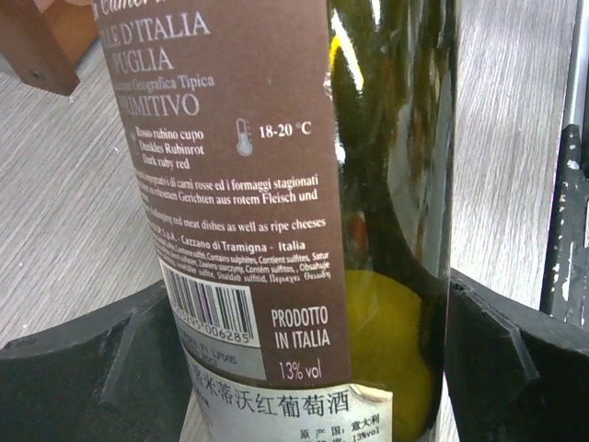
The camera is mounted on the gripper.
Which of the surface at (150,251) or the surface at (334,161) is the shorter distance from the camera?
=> the surface at (334,161)
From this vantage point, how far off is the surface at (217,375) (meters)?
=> 0.086 m
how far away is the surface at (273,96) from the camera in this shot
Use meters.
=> 0.061 m
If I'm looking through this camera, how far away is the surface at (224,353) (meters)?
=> 0.082 m
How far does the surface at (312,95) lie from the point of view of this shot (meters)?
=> 0.062 m
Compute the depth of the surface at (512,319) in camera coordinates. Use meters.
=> 0.085 m
